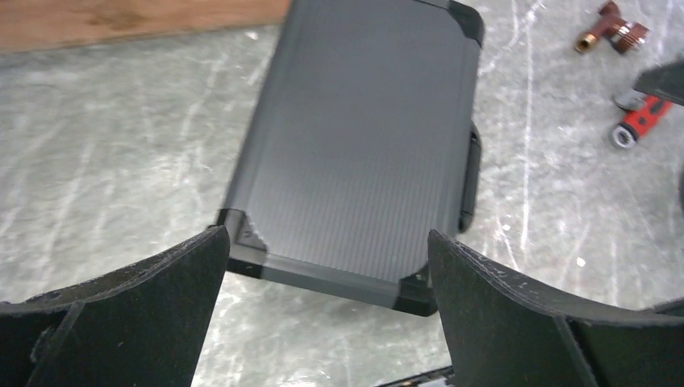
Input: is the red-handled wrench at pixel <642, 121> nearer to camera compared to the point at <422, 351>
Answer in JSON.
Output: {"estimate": false}
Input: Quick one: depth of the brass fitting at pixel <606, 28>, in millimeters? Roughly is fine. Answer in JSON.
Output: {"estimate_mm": 508}
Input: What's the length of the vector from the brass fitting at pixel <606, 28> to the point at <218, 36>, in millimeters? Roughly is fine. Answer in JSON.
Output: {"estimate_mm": 552}
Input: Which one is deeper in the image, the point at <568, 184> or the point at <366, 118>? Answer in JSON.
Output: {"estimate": "point at <568, 184>"}
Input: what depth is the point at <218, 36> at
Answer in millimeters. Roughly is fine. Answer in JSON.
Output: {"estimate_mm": 430}
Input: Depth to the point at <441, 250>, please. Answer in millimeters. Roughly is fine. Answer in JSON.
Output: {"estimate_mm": 128}
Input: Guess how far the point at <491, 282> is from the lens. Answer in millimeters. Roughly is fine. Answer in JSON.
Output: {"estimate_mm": 88}
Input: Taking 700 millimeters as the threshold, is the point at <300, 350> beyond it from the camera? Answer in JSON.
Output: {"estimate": false}
